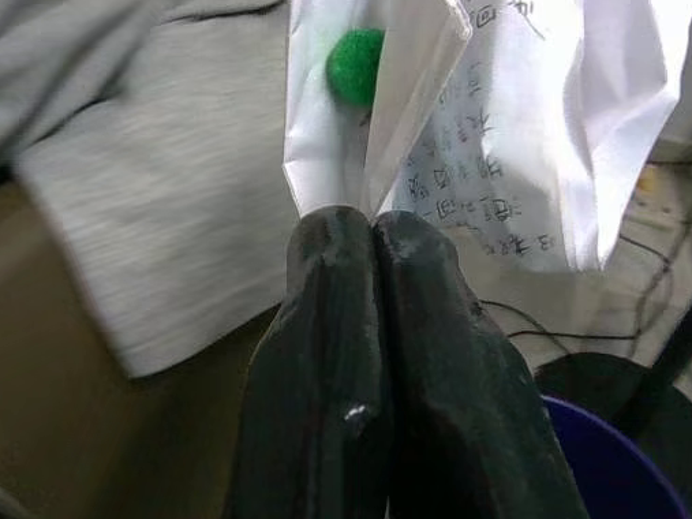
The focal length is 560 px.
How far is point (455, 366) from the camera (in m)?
0.061
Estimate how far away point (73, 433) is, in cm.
22.2
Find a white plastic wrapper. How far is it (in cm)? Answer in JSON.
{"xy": [513, 131], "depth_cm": 10.1}
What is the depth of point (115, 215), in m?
0.223
